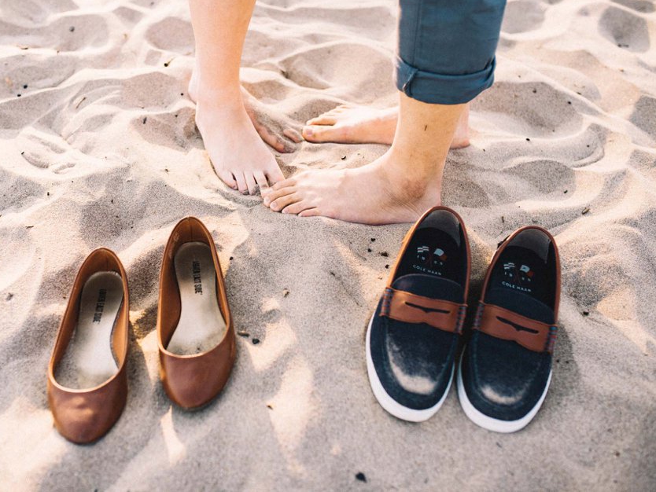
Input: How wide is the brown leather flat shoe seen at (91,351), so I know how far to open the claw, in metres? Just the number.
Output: 0.08
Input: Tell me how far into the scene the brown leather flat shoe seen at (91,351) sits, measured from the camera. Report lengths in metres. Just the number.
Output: 0.71
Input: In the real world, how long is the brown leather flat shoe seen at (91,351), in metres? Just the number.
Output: 0.23
